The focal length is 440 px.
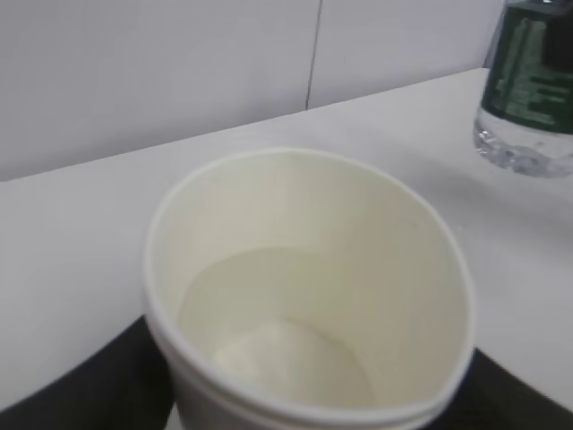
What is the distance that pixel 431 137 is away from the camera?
0.456 meters

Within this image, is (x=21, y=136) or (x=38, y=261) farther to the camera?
(x=21, y=136)

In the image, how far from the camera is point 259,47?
15.93 inches

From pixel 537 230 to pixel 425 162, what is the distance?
110mm

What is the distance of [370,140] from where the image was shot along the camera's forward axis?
1.415 feet

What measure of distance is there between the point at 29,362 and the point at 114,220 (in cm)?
10.4

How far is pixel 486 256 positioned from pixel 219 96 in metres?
0.259

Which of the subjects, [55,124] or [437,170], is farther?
[437,170]

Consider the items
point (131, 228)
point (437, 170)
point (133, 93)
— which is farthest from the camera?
point (437, 170)

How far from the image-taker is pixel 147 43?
0.334 m

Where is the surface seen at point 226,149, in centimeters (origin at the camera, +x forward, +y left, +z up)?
(37.8, 5.2, 4.4)

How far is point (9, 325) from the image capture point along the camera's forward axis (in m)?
0.212

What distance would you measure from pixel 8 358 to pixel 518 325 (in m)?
0.265

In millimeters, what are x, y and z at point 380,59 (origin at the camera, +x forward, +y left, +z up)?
(529, -112, 168)

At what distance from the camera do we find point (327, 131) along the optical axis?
435 millimetres

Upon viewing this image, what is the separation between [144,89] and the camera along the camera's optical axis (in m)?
0.350

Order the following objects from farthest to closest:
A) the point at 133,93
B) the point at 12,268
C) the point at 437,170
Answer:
the point at 437,170
the point at 133,93
the point at 12,268

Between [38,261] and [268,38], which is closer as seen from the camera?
[38,261]

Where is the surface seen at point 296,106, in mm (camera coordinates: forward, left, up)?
(476, -11, 102)

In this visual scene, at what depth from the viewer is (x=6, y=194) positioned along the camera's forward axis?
0.290 m

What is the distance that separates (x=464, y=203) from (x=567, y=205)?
98mm

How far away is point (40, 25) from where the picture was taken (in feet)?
0.926

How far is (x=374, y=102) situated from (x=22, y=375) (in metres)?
0.435
